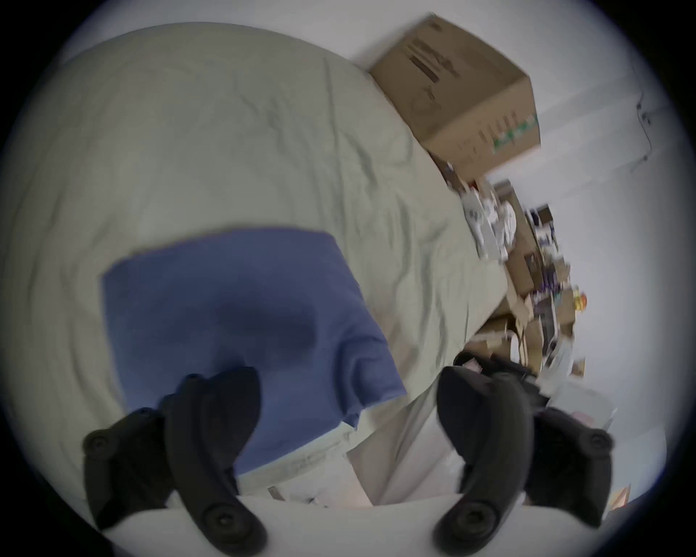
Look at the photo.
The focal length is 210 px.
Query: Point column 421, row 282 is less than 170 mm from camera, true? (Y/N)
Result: N
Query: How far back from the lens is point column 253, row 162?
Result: 199 mm
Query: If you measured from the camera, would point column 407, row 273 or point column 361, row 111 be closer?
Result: Point column 407, row 273
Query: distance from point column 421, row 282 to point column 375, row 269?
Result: 102 mm
